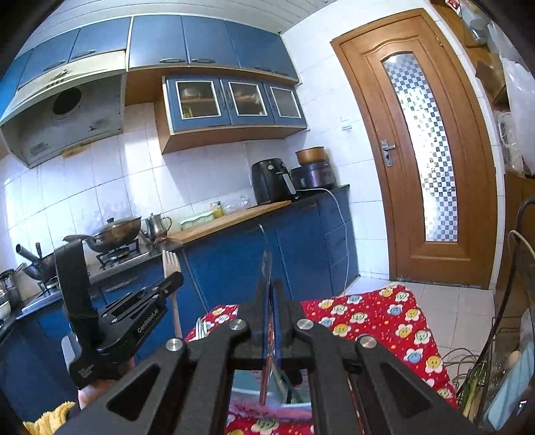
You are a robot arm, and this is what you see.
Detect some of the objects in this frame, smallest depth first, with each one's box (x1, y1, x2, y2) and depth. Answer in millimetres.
1. silver fork: [162, 250, 183, 338]; 240 mm
2. metal wok with lid: [63, 216, 141, 253]; 688 mm
3. silver kettle: [142, 213, 172, 242]; 1039 mm
4. wooden door: [277, 201, 332, 301]; 1167 mm
5. black air fryer: [251, 158, 297, 205]; 1261 mm
6. gold pot: [296, 147, 328, 166]; 1376 mm

